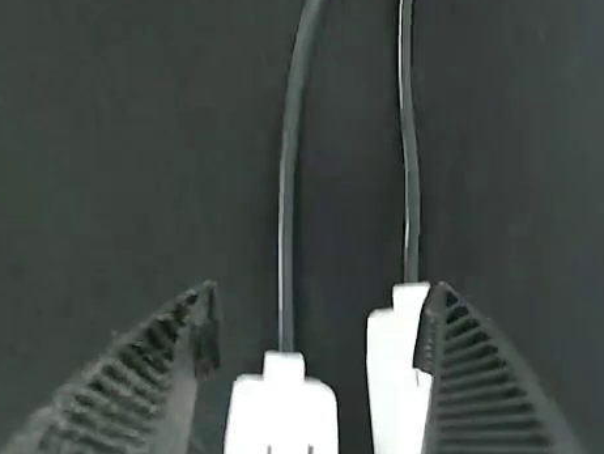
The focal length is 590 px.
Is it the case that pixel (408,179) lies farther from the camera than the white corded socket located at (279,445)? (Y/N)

Y

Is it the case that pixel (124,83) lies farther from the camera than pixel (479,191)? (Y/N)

N

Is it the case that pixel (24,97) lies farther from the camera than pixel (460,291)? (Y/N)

N

